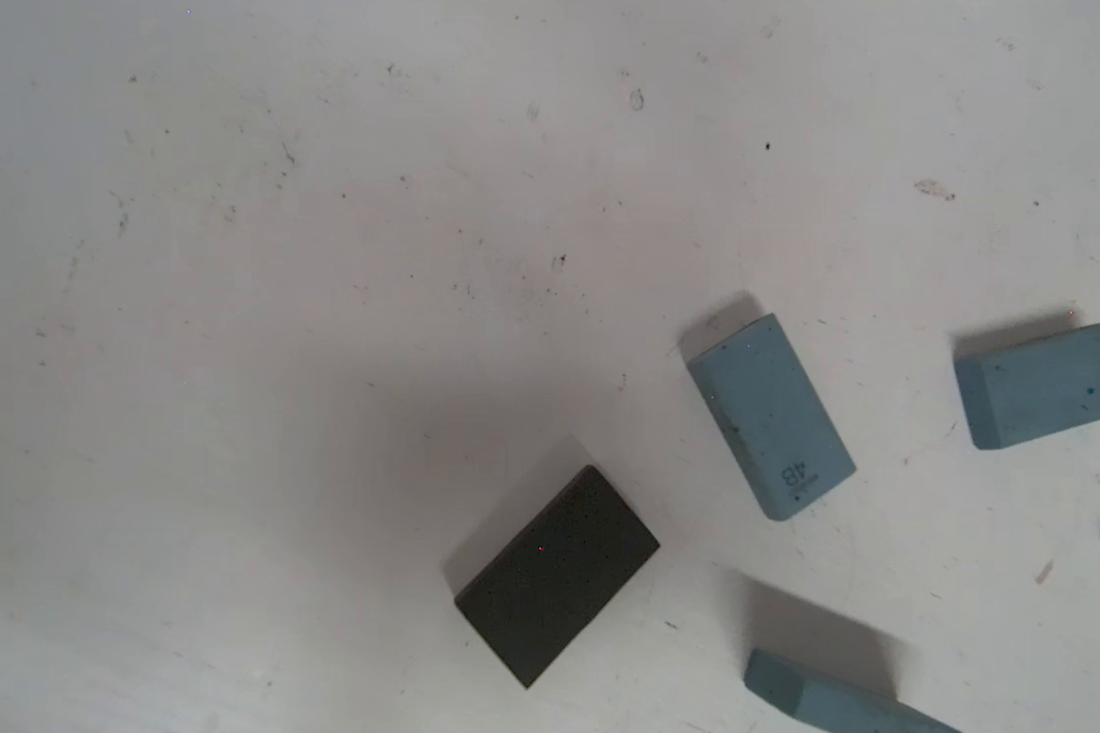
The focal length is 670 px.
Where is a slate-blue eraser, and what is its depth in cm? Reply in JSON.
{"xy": [851, 712], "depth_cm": 14.8}
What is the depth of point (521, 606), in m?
0.153
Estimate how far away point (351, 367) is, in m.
0.160
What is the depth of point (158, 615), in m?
0.147
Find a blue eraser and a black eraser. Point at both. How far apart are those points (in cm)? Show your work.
Blue eraser: at (772, 420), depth ≈ 16.8 cm
Black eraser: at (574, 556), depth ≈ 15.7 cm
Gap across the image ≈ 5.8 cm
Depth gap = 16.8 - 15.7 = 1.1 cm
Distance = √(gap across the image² + depth gap²) = √(5.8² + 1.1²) = 5.9 cm
